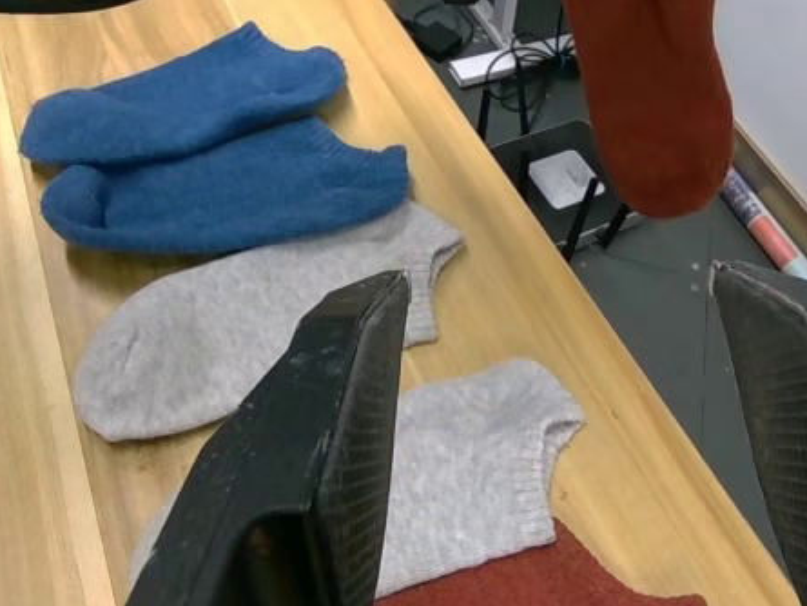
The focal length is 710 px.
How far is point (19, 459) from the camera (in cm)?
29.1
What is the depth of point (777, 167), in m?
1.234
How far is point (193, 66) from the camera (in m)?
0.447
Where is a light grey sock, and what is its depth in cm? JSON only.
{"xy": [479, 438], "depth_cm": 30.6}
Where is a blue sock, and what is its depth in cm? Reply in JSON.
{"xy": [242, 84], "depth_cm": 43.6}
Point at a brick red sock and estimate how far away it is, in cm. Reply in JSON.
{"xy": [641, 6], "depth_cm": 29.2}
